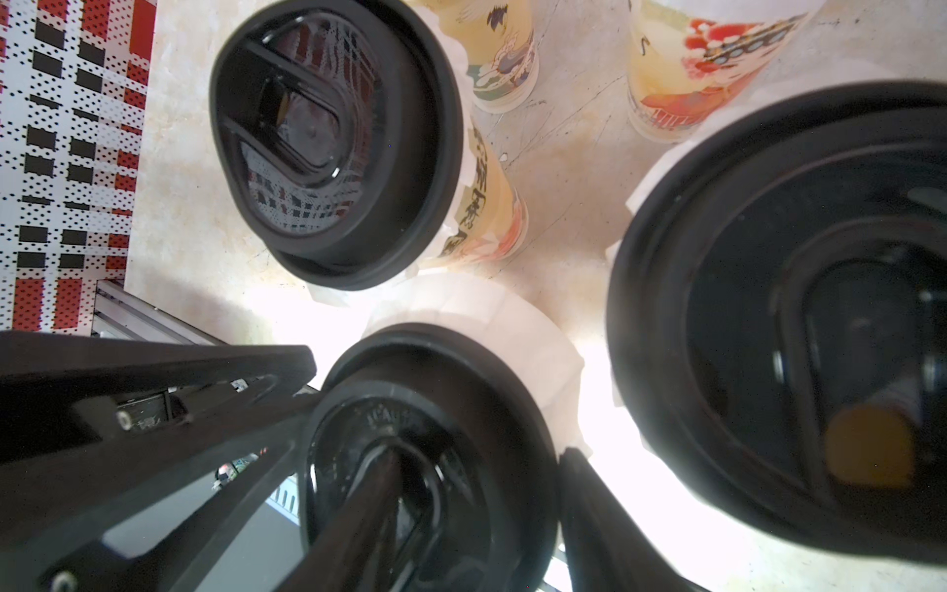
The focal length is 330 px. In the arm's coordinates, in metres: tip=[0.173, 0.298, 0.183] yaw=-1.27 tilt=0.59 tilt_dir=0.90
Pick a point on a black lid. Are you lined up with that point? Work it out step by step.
Black lid: pixel (410, 388)
Where the gripper would land: (478, 480)
Offset right in the image ~ -0.014 m
Offset up in the image ~ 0.026 m
Image right, in the arm's axes = (cos(yaw), sin(yaw)) = (cos(-1.27), sin(-1.27)) = (0.296, -0.955)
Image up, in the arm's axes = (-sin(yaw), cos(yaw)) = (0.955, 0.296)
Move = offset right * image right + offset up * image up = -0.014 * (0.296, -0.955) + 0.026 * (0.955, 0.296) = (0.021, 0.021) m
Goal = tip + move = (0.173, 0.298) + (0.021, 0.021) = (0.194, 0.319) m
Distance to move = sqrt(0.021**2 + 0.021**2) = 0.030 m
Lined up (within 0.02 m)? 0.030 >= 0.02, so no
